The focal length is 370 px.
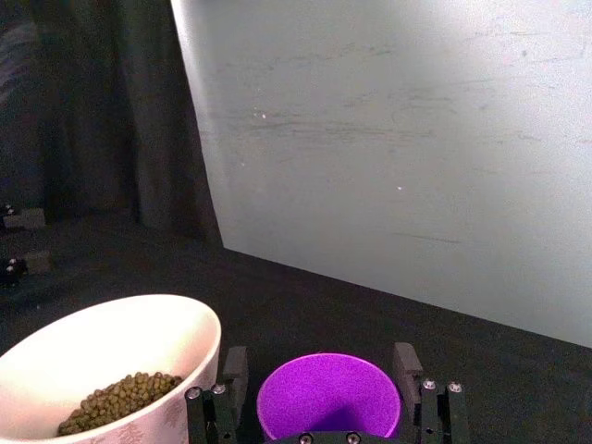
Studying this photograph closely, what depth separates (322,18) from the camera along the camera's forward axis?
2.244 ft

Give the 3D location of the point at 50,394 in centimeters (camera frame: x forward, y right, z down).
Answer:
(23.9, -16.2, 11.4)

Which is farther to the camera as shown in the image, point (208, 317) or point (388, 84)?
point (388, 84)

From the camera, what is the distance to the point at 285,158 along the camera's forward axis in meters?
0.84

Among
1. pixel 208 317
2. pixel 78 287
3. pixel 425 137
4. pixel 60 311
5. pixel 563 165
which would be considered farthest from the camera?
pixel 425 137

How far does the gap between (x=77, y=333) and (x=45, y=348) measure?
21 mm

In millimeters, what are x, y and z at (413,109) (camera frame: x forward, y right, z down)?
(631, 206, -196)

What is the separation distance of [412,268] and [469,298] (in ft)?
0.38

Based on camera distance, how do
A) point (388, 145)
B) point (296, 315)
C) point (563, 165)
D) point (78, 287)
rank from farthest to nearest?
1. point (388, 145)
2. point (563, 165)
3. point (78, 287)
4. point (296, 315)

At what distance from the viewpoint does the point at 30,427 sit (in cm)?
21.4

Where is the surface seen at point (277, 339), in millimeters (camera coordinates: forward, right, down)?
(350, -18, 113)

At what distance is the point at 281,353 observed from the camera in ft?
1.09

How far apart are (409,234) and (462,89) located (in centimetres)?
27.4

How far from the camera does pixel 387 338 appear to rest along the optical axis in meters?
0.34

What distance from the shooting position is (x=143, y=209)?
0.95m

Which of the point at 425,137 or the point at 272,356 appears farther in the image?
the point at 425,137

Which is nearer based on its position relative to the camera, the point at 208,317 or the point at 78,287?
the point at 208,317

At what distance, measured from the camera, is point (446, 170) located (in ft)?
2.06

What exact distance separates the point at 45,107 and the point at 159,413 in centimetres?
85.5

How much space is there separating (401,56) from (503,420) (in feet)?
1.83

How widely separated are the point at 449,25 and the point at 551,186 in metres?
0.29

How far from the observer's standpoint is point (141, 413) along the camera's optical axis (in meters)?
0.17

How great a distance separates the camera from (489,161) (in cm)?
58.3
